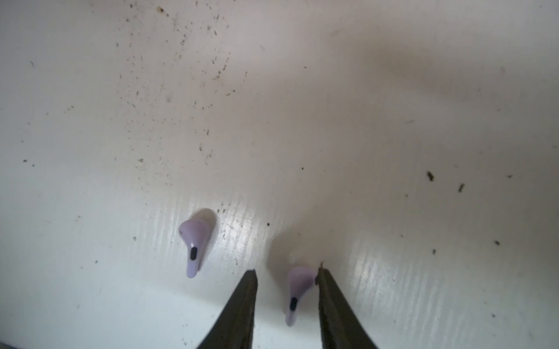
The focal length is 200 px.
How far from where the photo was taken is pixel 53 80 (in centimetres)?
11.6

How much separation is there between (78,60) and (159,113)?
2.29 inches

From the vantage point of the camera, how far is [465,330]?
0.335 ft

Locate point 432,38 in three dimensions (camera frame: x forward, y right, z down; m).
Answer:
(0.098, 0.073, -0.062)

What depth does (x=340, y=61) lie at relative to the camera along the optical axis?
10.2cm

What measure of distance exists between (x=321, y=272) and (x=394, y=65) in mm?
107

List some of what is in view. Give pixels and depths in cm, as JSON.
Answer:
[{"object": "table", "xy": [302, 105], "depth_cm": 10.5}]

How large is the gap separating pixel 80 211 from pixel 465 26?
232mm

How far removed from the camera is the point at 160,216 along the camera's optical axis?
4.48 inches

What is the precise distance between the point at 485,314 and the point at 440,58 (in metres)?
0.125

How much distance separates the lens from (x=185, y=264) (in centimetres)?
11.4

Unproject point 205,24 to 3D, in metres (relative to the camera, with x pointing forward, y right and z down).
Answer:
(0.107, -0.045, -0.074)

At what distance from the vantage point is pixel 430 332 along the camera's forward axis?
10.4cm

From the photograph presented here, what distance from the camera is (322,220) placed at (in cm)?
10.7

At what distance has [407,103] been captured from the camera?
0.100 m
